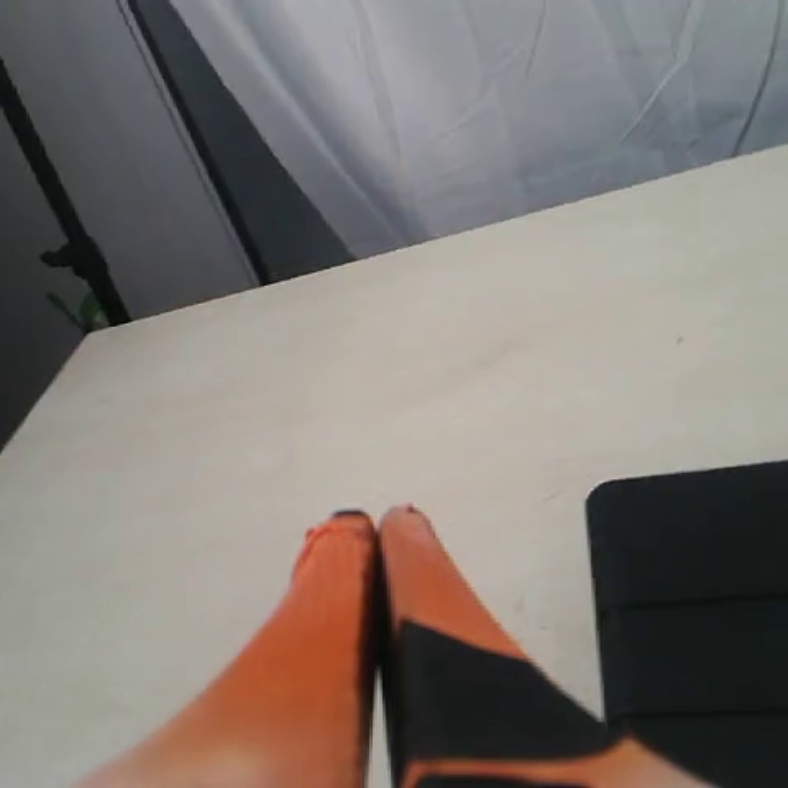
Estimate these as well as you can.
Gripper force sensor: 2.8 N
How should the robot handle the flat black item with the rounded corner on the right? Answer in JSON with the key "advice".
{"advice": "Grip it gently by an edge, keep it level and avoid pressing hard or dropping it, as it may hold something fragile."}
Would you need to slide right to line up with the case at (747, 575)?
Yes
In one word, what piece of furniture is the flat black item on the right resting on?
Table
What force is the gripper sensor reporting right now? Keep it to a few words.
2.8 N
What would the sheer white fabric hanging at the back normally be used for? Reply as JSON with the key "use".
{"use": "covering a window or opening to soften light and give privacy"}
